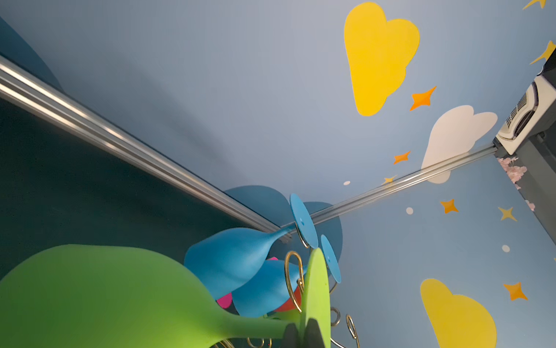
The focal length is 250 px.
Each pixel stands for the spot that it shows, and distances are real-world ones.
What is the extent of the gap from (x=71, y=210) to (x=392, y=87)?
610 mm

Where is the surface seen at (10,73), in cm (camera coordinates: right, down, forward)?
(-32.1, -11.3, 34.1)

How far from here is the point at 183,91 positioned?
43.2 centimetres

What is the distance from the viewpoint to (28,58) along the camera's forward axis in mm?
352

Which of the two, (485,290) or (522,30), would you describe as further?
(485,290)

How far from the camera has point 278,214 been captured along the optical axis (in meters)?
0.96

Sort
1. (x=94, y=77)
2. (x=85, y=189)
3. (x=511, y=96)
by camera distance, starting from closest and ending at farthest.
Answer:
(x=94, y=77) → (x=85, y=189) → (x=511, y=96)

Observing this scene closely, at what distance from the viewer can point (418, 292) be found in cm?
77.8

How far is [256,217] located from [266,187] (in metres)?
0.11

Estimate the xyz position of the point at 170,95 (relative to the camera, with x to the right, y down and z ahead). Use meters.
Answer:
(-0.174, -0.118, 0.432)

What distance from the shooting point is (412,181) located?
2.961 ft

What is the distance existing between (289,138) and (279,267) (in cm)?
29.0

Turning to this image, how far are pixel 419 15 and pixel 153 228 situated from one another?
2.005 ft

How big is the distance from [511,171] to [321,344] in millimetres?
1191

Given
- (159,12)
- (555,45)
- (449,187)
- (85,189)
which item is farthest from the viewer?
(449,187)

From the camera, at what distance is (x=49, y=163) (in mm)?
408

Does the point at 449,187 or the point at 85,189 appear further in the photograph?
the point at 449,187

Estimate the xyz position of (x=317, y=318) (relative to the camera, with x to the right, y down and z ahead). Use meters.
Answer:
(0.018, 0.060, 0.104)

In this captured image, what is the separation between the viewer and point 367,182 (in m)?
0.89

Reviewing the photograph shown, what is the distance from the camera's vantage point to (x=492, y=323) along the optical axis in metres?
0.67

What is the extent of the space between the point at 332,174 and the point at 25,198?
0.67m

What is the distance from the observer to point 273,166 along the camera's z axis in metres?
0.68

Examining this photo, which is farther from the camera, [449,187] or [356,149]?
[449,187]
